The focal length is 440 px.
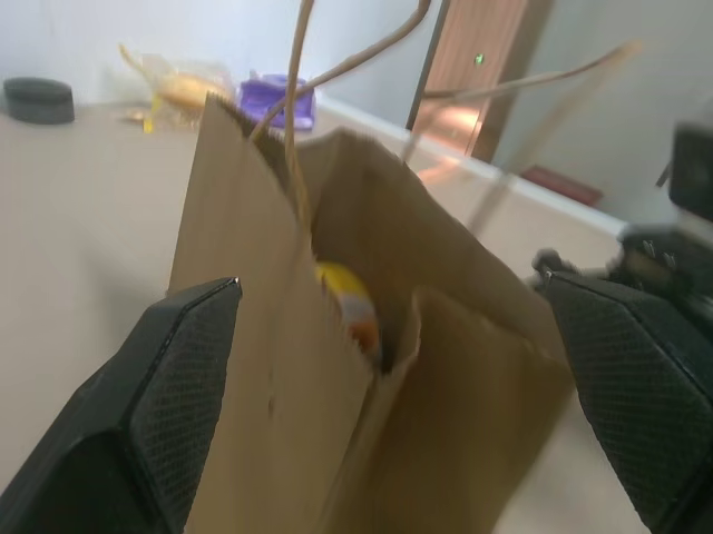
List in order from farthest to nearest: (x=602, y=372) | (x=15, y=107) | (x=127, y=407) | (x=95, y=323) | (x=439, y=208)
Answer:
(x=15, y=107), (x=95, y=323), (x=439, y=208), (x=602, y=372), (x=127, y=407)

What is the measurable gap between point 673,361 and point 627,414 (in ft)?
0.046

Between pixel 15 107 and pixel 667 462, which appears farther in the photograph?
pixel 15 107

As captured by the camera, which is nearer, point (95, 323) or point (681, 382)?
point (681, 382)

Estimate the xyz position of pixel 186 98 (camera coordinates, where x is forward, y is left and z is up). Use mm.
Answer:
(598, 235, 233)

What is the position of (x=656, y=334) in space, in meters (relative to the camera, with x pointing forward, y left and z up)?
(0.067, -0.046, -0.010)

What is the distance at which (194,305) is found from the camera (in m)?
0.077

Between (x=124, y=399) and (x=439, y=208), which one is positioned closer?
(x=124, y=399)

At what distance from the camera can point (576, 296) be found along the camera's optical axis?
0.091 meters

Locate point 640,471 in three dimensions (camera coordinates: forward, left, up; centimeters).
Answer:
(6.9, -4.5, -3.3)

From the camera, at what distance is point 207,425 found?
79 millimetres

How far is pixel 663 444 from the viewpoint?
6.4 centimetres

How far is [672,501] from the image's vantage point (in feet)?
0.206

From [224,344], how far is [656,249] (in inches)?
8.08

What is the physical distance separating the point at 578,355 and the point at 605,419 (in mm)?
14

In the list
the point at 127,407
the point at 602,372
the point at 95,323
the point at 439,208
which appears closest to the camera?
the point at 127,407

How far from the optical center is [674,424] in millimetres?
62

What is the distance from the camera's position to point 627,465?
0.073 metres

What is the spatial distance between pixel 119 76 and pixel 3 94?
15.2 centimetres

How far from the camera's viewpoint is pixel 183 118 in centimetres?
61.8

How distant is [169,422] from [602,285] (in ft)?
0.273

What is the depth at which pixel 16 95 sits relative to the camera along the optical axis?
50.3 centimetres

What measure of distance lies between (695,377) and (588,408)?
28 millimetres
